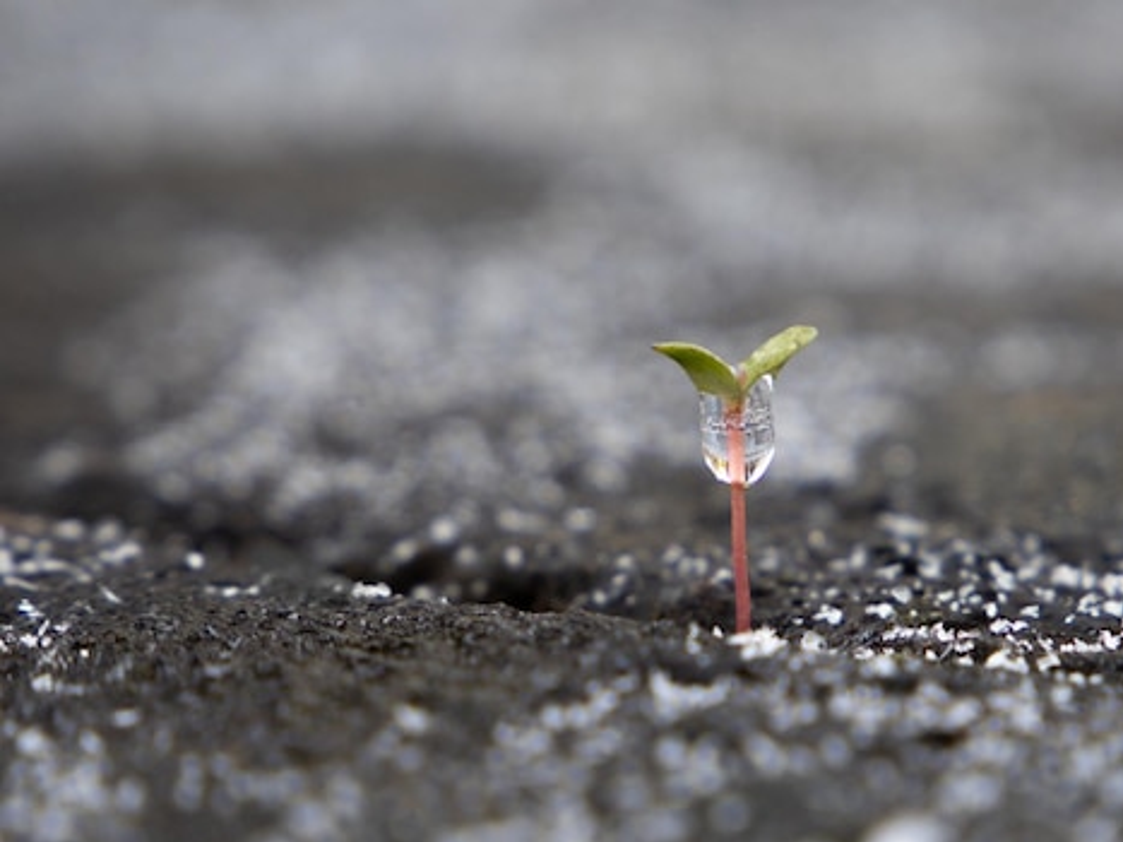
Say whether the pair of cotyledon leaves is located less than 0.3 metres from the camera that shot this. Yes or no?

Yes.

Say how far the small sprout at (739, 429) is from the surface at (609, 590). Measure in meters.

Approx. 0.03 metres.

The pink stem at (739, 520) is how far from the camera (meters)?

Approx. 0.14 metres.

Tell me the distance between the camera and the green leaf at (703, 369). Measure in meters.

Approx. 0.14 metres.

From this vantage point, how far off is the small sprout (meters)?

Approx. 0.14 metres.

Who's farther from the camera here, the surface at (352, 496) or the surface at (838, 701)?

The surface at (352, 496).

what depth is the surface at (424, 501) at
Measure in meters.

Approx. 0.18 metres.

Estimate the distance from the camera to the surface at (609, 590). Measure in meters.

Approx. 0.16 metres.

